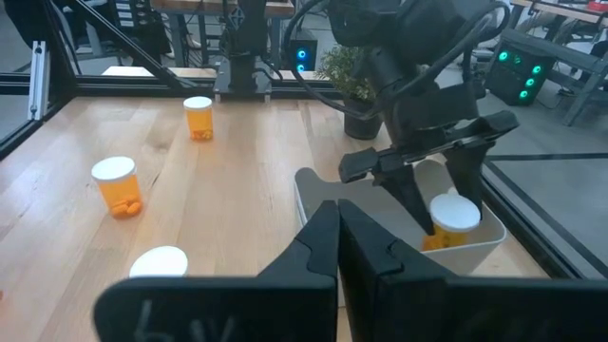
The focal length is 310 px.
**To pass between the white cap @ <454, 212> and the pill bottle @ <112, 171> without going around either, which side of the white cap @ <454, 212> should the fingers skim past, right or left?**
left

**Along the image's horizontal, which way should someone push the white cap @ <454, 212> to move it toward the pill bottle @ <112, 171>, left or right?**
left

